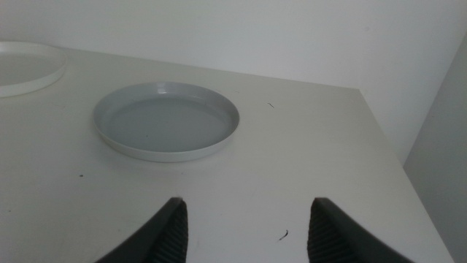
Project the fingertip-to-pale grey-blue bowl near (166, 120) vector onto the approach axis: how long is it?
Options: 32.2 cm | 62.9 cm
32.2 cm
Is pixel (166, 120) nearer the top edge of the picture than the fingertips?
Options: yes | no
yes
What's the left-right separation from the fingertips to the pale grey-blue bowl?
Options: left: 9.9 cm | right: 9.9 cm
left: 9.9 cm
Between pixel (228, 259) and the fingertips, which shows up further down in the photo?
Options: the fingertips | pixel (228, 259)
pixel (228, 259)
